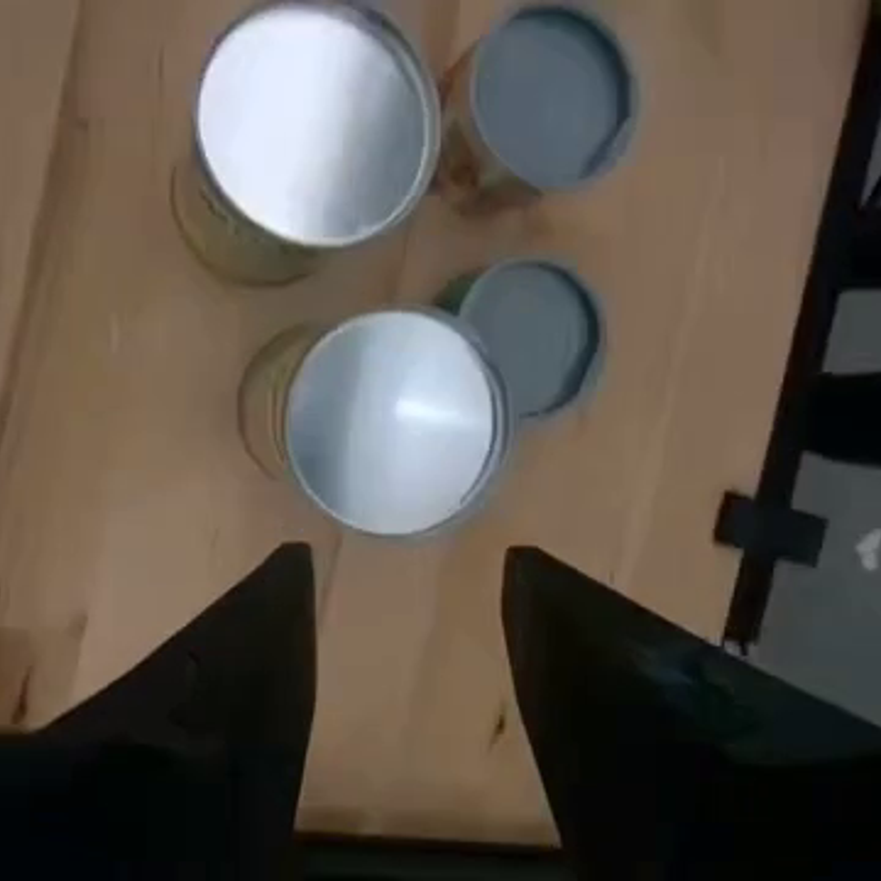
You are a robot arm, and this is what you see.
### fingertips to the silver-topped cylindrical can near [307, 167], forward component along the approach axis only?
13.1 centimeters

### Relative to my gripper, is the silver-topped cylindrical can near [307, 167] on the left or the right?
left

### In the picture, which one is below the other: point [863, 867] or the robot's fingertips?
point [863, 867]

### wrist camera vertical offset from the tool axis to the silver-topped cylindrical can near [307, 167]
5.4 centimeters up

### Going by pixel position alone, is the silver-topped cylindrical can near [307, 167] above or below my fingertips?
above

